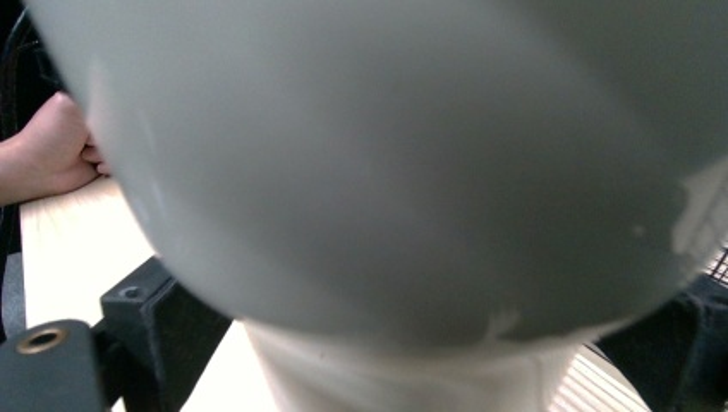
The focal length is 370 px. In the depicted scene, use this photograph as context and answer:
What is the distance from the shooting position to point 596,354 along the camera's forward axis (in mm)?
194

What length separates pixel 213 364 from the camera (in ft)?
0.64

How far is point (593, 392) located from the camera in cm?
17.7

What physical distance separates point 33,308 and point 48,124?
0.16 meters

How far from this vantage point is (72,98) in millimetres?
305

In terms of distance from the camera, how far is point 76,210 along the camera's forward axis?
32.0cm

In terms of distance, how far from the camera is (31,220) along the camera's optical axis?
0.31 metres

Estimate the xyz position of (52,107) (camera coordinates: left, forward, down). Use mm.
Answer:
(257, 306, -81)

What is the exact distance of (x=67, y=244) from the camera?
0.28 metres

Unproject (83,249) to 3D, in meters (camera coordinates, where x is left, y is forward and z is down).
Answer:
(0.208, 0.275, 0.033)

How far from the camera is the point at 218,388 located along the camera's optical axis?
0.606ft

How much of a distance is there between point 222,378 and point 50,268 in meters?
0.17

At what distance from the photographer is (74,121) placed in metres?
0.31

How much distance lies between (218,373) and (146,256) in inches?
4.80

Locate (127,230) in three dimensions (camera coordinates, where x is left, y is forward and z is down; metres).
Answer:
(0.186, 0.293, 0.020)
